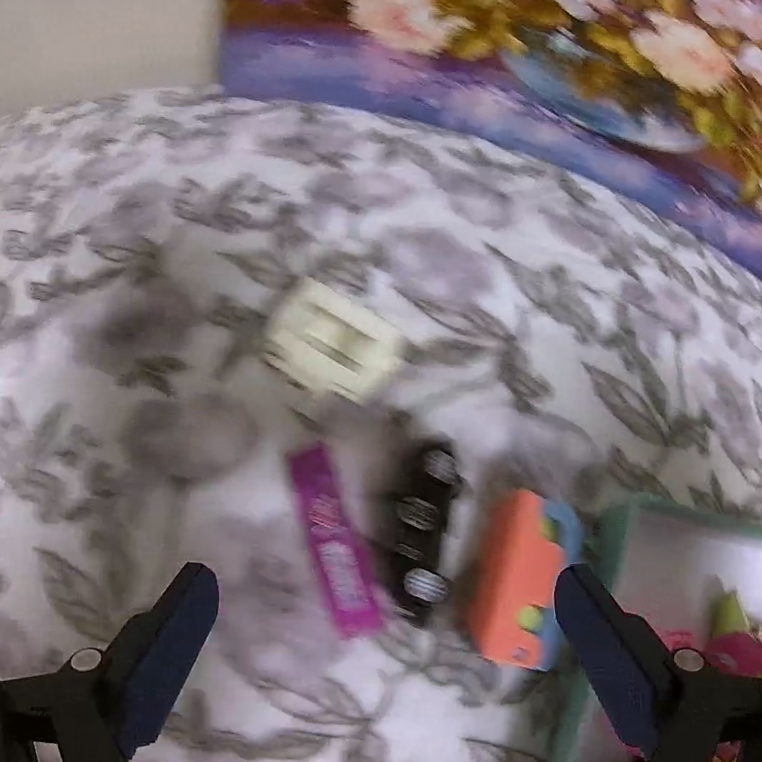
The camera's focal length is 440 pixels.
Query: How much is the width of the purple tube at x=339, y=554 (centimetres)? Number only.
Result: 2.0
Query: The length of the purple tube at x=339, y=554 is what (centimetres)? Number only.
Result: 7.7
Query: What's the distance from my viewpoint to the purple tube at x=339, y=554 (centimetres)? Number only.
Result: 16.7
